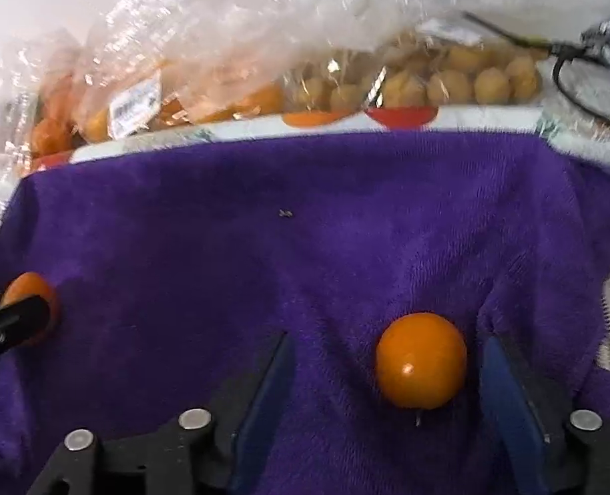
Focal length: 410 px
Which is the more distant of pixel x=213, y=422 and pixel x=420, y=325? Answer: pixel x=420, y=325
Pixel x=522, y=321 vs pixel x=121, y=330: is the first one nearer the camera? Answer: Yes.
Tell me the distance from the camera to pixel x=233, y=333. Report lengths in mm. Answer: 175
Straight-line distance, pixel x=121, y=330 to pixel x=233, y=333? Report lengths in mm. Answer: 65
What's the camera's distance to pixel x=443, y=197? Report lengths in mm. Answer: 168
